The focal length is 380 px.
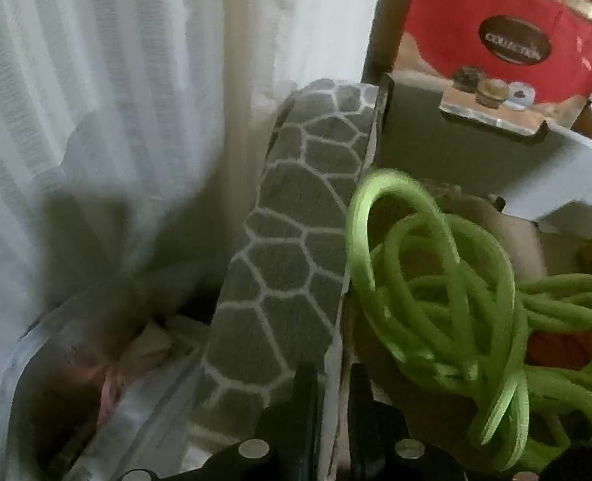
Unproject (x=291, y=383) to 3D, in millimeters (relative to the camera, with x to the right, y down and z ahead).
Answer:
(-2, 54, 138)

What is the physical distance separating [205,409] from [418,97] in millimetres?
153

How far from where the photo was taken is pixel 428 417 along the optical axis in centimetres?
12.1

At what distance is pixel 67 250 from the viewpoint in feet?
0.924

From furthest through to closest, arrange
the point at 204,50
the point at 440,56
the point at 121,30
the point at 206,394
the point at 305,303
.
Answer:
the point at 440,56 → the point at 204,50 → the point at 121,30 → the point at 305,303 → the point at 206,394

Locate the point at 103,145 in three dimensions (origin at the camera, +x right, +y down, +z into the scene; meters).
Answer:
(-0.157, -0.080, 0.276)

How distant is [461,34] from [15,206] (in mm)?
561

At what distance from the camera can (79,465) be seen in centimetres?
31.1

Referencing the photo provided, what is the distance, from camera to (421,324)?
10.6 cm

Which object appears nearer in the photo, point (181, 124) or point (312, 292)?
point (312, 292)

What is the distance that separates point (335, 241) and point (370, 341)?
0.056 metres

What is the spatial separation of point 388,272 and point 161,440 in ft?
1.167

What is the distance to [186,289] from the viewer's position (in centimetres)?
44.1

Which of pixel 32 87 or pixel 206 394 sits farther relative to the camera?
pixel 32 87

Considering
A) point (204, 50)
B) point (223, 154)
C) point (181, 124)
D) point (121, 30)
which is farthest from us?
point (223, 154)

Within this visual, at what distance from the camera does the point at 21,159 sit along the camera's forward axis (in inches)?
7.69

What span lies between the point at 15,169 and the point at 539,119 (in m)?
0.692

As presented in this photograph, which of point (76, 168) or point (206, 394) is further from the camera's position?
point (76, 168)

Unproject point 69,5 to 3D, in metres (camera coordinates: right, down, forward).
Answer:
(-0.144, -0.150, 0.173)

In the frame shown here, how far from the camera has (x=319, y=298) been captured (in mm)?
160

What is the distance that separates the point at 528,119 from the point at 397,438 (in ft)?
2.090

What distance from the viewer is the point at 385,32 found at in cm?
52.6

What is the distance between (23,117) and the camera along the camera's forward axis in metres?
0.177
